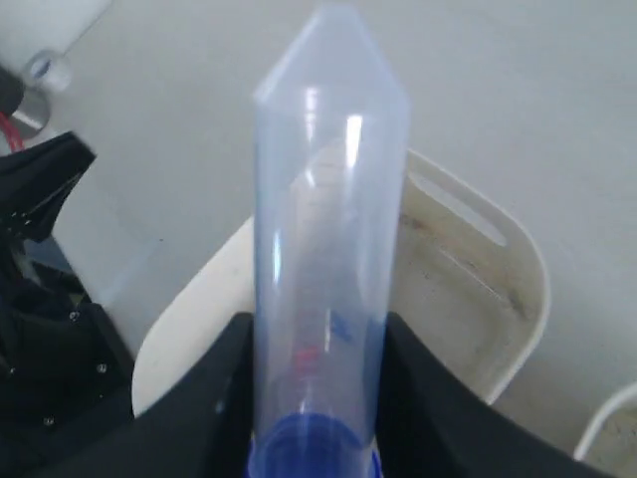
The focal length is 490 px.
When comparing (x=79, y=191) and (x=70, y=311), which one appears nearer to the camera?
(x=70, y=311)

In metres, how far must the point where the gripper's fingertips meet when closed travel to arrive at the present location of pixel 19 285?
0.252

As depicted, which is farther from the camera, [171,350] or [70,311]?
[70,311]

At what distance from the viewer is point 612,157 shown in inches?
15.76

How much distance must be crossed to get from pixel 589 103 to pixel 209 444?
45.5 centimetres

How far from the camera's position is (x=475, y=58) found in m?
0.482

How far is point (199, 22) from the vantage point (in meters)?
0.656

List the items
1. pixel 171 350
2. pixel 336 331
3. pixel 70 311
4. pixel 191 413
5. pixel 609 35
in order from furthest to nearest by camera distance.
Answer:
pixel 70 311, pixel 609 35, pixel 171 350, pixel 336 331, pixel 191 413

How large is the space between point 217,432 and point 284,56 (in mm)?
497

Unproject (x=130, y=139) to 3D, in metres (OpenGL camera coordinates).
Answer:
(-0.232, 0.100, -0.617)

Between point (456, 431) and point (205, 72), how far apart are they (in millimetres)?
609

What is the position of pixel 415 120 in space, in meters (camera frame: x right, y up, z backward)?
(0.096, 0.096, -0.479)

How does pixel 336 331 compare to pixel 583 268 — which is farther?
pixel 583 268

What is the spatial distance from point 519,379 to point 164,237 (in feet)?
1.223

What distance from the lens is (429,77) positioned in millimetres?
493

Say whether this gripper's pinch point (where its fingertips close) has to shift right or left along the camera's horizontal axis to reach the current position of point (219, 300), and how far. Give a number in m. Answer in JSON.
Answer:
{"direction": "left", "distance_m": 0.070}

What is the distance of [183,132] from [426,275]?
0.341 m

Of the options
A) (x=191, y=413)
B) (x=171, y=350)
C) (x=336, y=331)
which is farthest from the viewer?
(x=171, y=350)

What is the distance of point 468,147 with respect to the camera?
448 millimetres

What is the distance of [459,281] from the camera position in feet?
1.325

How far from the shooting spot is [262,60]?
0.587 metres

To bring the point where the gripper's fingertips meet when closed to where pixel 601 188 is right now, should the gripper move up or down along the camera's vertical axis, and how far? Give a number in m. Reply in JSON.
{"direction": "up", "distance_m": 0.057}

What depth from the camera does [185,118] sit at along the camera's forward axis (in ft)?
1.956

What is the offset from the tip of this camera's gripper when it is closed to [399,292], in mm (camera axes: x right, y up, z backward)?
(71, -30, -298)

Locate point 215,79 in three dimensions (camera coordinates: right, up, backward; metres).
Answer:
(-0.124, 0.172, -0.604)

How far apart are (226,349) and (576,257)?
0.361m

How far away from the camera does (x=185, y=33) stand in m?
0.658
